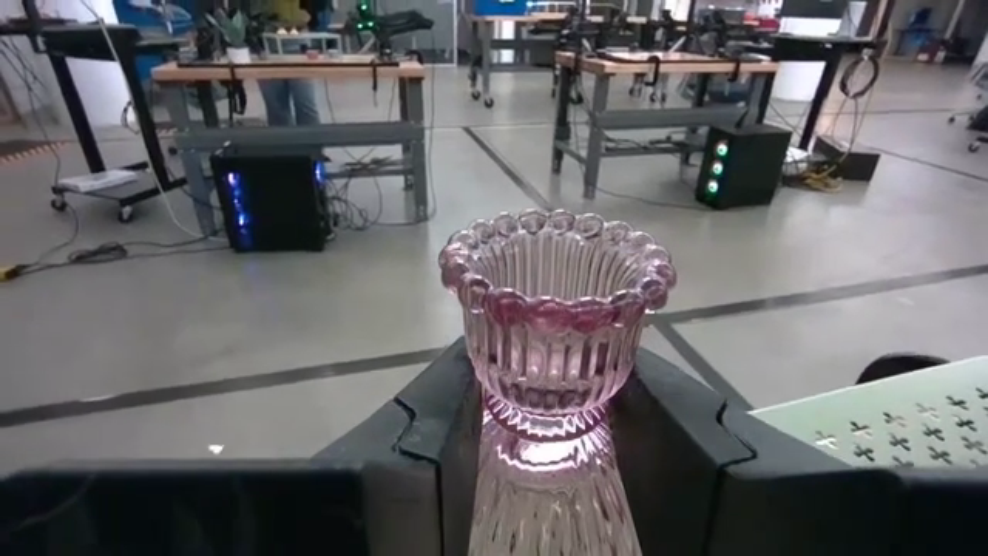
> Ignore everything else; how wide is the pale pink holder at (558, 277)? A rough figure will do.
4 centimetres
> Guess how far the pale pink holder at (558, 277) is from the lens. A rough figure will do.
10 centimetres
